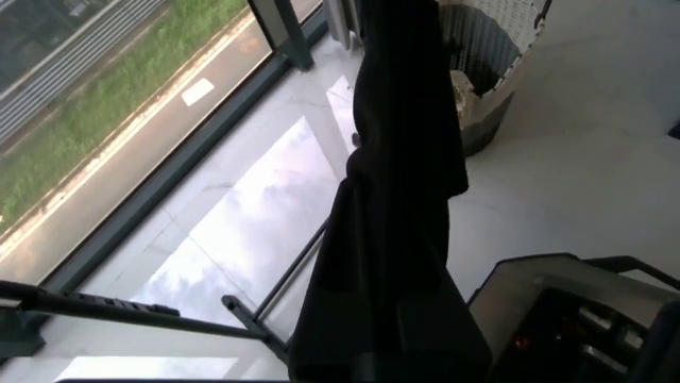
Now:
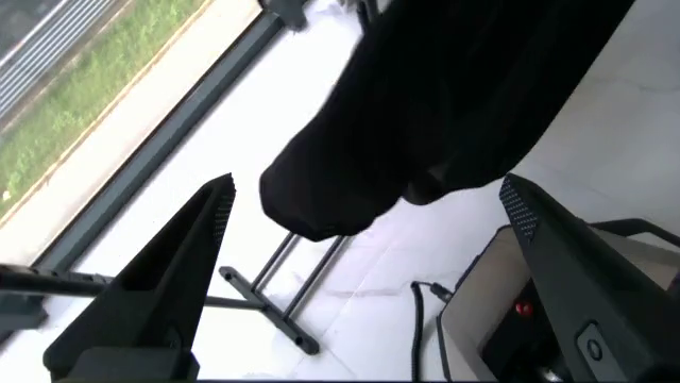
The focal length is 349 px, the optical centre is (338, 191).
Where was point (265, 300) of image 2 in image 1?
[267, 331]
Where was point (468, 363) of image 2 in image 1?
out of view
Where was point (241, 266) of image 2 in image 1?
[244, 295]
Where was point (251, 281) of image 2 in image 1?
[253, 311]
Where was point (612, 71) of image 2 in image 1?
[595, 117]
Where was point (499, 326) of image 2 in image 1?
[500, 358]
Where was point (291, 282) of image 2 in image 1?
[292, 312]
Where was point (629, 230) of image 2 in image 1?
[620, 267]
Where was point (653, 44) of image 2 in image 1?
[630, 94]
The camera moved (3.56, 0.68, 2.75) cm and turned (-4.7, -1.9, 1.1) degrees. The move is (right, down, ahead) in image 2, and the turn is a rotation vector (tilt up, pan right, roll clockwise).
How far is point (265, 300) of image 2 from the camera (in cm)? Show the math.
Match in image 1: (267, 331)
Lens distortion: small
Corrected for the turn = (267, 331) rotated by (4.7, 1.9, -1.1) degrees = (283, 299)
Shift in x = 283 - 265 = 18 px
Pixels from centre = 283 - 338 = -55 px
Depth = (focal length × move right - pixels from centre × move ahead) / shift = (349 × 3.56 - (-55) × 2.75) / 18 = (1242.44 - (-151.25)) / 18 = 1393.69 / 18 = 77.4 cm
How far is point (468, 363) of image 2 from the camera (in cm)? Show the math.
Match in image 1: out of view, so can't triangulate
Estimated depth ≈ 56.6 cm
